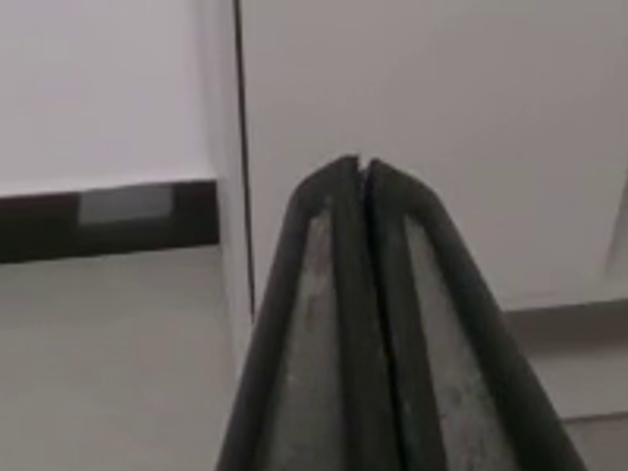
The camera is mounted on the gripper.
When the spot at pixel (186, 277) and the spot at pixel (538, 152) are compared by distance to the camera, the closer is the spot at pixel (538, 152).
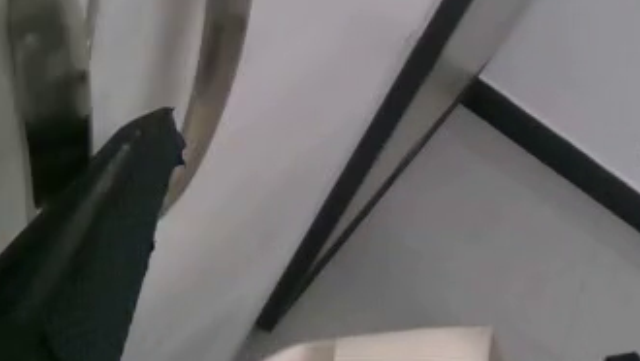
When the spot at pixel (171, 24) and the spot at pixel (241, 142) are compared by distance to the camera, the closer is the spot at pixel (171, 24).
